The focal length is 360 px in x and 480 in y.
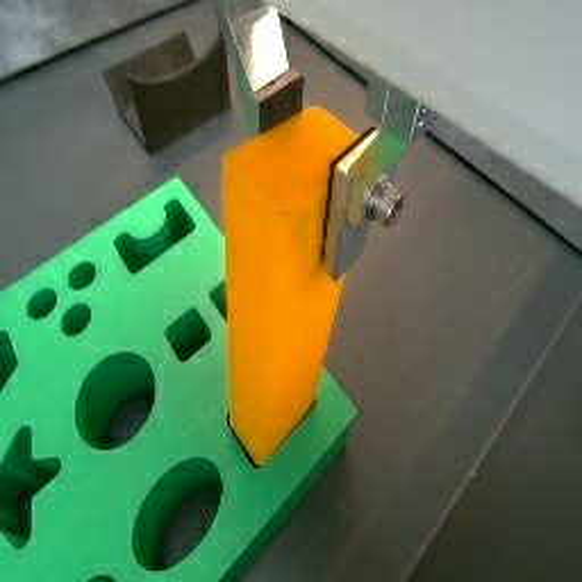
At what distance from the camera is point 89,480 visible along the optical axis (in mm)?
215

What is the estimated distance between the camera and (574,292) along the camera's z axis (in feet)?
1.123

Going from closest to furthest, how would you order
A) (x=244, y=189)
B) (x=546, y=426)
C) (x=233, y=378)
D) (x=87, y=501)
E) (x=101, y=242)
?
(x=244, y=189), (x=233, y=378), (x=87, y=501), (x=546, y=426), (x=101, y=242)

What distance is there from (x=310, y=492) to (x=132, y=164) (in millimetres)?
338

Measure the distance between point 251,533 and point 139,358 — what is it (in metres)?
0.121

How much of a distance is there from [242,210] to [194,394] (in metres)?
0.144

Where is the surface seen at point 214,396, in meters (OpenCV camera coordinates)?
(-0.047, 0.052, 0.240)

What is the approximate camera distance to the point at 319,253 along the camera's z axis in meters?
0.138

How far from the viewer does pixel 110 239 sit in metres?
0.300

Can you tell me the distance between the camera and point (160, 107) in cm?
40.5

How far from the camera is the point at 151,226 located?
309 mm

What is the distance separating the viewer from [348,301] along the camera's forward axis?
0.336m

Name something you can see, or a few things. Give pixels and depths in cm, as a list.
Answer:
- orange bar [285,285]: 13.2 cm

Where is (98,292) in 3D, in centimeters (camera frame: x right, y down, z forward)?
(-14.5, -0.1, 27.6)

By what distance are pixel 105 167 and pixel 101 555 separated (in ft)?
1.087

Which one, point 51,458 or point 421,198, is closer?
point 51,458

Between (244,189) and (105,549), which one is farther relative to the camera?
(105,549)

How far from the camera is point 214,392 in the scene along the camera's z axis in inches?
9.50
